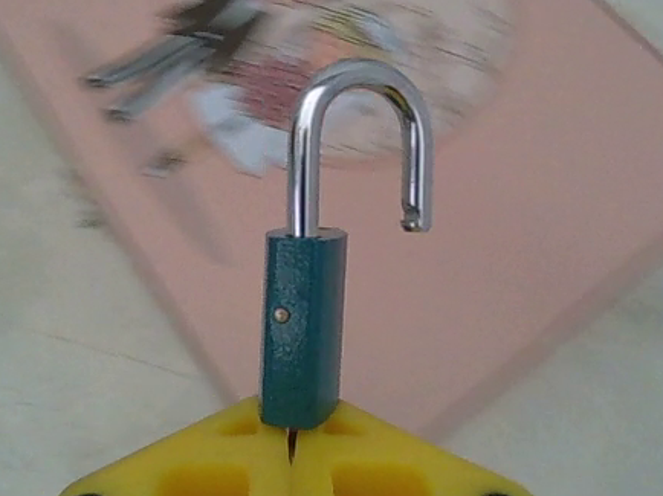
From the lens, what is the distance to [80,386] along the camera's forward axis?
242 millimetres

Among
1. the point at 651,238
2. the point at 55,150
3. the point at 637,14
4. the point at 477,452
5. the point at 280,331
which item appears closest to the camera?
the point at 280,331

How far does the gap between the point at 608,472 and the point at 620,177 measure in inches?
4.96

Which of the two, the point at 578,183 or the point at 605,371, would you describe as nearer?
the point at 578,183

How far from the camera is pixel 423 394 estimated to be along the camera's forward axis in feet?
0.538

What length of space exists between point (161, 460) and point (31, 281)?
0.211 m

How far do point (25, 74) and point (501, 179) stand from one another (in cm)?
15.5

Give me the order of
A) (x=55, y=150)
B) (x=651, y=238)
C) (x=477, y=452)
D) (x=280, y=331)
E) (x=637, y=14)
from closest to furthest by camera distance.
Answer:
(x=280, y=331), (x=651, y=238), (x=477, y=452), (x=55, y=150), (x=637, y=14)

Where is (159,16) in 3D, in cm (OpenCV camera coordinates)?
(-5.8, -7.8, 19.3)

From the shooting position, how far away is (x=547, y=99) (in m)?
0.192

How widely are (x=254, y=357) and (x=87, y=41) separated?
0.118 metres

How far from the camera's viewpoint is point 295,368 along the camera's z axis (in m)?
0.079

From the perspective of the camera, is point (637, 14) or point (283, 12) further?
point (637, 14)

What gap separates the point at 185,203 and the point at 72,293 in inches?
4.22

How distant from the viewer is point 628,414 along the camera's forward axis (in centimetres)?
25.4

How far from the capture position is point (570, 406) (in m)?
0.253

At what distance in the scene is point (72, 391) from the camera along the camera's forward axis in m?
0.242

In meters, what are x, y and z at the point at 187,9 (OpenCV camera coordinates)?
(-0.049, -0.080, 0.194)

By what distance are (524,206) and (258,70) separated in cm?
9.2

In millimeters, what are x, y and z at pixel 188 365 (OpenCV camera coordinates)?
(-59, 48, 247)

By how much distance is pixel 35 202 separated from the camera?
10.29 inches

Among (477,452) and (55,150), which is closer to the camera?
(477,452)

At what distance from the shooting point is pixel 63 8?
0.630ft
